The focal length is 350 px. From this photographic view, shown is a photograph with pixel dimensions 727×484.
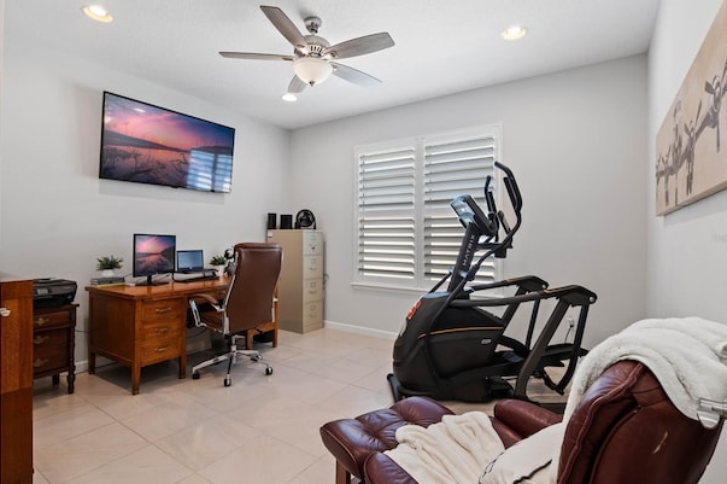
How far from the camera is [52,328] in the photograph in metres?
2.72

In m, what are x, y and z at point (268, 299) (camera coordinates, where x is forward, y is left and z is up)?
(3.39, 0.91, -0.55)

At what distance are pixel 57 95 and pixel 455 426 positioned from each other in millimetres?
3954

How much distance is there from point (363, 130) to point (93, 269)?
3.25 m

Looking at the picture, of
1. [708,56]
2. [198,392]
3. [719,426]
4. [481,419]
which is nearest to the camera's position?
[719,426]

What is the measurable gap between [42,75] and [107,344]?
7.60ft

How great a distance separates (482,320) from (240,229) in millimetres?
3242

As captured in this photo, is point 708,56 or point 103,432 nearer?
point 708,56

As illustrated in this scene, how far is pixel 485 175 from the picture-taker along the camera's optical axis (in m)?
3.65

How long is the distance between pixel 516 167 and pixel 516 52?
1046 mm

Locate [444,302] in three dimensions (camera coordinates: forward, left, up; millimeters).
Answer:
(2598, -600, -444)

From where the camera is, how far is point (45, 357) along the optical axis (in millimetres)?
2689

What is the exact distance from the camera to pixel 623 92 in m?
3.02

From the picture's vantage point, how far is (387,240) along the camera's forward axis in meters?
4.35

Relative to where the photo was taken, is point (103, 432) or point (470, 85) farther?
point (470, 85)

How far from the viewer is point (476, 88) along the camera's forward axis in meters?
3.70

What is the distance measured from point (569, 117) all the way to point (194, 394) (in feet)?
13.3

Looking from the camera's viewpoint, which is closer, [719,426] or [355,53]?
[719,426]

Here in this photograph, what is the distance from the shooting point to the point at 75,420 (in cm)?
239

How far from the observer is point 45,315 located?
8.78ft

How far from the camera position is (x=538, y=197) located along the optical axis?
3409 millimetres

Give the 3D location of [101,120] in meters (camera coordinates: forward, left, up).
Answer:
(3.25, 2.39, 1.12)

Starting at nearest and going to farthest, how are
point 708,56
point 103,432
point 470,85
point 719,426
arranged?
point 719,426 → point 708,56 → point 103,432 → point 470,85
